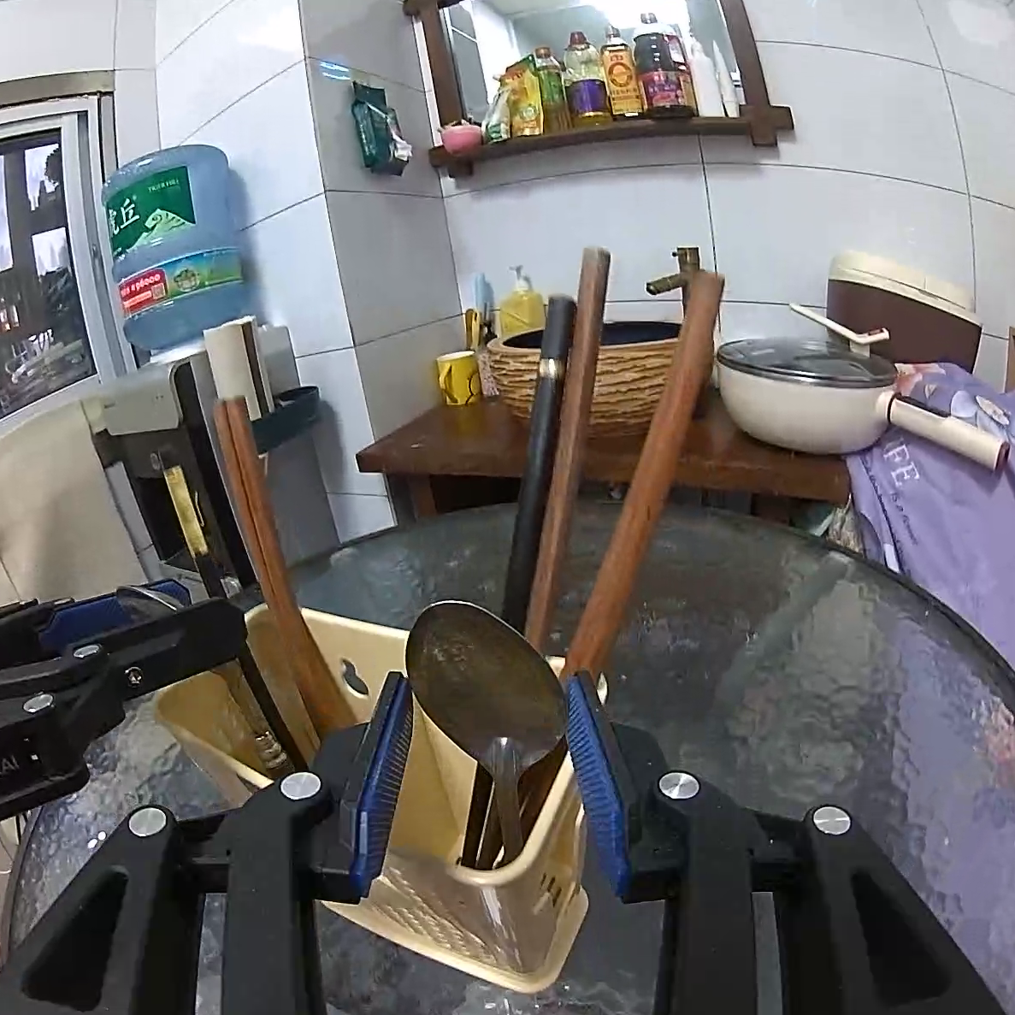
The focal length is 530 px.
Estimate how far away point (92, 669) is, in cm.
9.3
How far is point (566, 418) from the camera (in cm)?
13.8
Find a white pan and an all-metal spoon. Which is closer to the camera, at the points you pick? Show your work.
White pan: at (797, 393), depth ≈ 56.3 cm
All-metal spoon: at (479, 679), depth ≈ 12.4 cm
Compare the depths: 12.4 < 56.3
Answer: all-metal spoon
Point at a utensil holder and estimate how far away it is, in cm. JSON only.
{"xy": [508, 926], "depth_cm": 11.9}
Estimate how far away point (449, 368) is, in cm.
106.5
